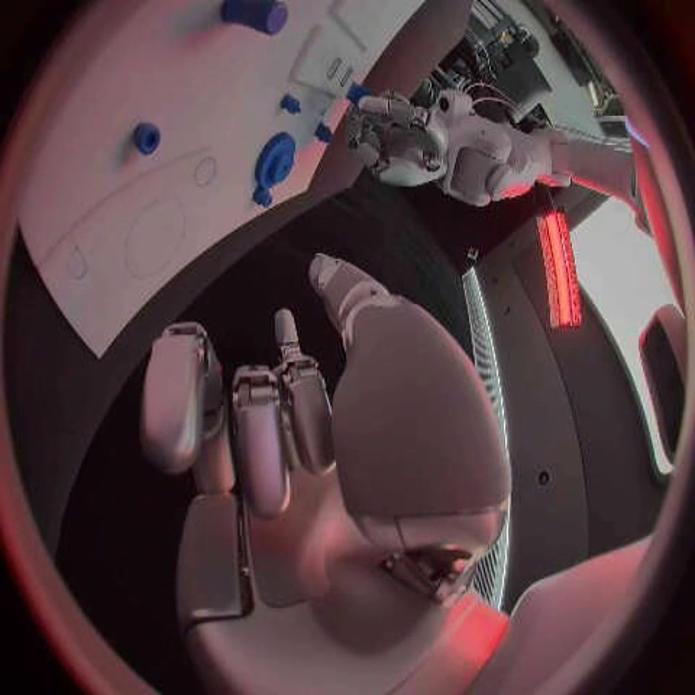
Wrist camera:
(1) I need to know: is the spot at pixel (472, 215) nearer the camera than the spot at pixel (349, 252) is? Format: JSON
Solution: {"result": false}
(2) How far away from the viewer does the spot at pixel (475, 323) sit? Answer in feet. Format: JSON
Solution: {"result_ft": 6.2}
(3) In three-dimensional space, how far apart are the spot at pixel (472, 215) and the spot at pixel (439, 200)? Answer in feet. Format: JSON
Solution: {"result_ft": 1.5}
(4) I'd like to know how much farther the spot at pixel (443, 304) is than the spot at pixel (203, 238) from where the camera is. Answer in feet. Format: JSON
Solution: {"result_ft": 4.9}
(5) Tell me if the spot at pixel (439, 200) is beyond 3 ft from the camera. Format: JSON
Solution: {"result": true}
